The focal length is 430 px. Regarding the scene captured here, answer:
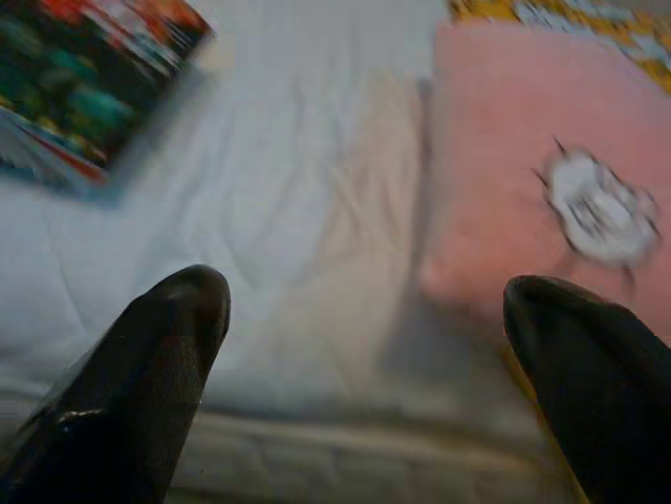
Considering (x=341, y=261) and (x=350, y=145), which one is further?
(x=350, y=145)

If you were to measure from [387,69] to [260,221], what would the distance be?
329 millimetres

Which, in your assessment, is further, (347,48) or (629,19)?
(629,19)

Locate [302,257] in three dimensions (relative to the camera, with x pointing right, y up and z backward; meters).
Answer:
(-0.025, -0.005, -0.345)

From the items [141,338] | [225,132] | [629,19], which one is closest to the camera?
[141,338]

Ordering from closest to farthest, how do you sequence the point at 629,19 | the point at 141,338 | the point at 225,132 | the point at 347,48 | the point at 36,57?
the point at 141,338 < the point at 36,57 < the point at 225,132 < the point at 347,48 < the point at 629,19

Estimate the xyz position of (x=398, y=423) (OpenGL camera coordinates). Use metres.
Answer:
(0.050, -0.133, -0.333)

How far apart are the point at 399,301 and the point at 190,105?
269 millimetres

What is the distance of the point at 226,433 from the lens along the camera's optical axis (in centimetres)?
33.7

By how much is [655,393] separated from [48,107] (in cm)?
34.4

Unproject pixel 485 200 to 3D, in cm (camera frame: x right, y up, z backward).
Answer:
(9.9, 3.3, -28.0)

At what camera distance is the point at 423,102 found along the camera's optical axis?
21.11 inches

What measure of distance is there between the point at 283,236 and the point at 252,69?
235 mm

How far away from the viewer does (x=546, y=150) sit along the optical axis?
299mm

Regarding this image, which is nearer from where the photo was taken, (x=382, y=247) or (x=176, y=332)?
(x=176, y=332)

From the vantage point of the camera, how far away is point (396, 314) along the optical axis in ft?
1.117

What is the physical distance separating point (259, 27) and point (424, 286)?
0.438 metres

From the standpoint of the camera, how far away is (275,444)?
34.7 cm

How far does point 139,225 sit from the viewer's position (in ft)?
1.055

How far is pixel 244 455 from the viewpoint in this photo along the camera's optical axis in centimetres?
36.2

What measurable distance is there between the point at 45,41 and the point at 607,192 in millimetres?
396

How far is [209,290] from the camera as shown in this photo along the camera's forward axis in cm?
9.3

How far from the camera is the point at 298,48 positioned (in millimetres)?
535
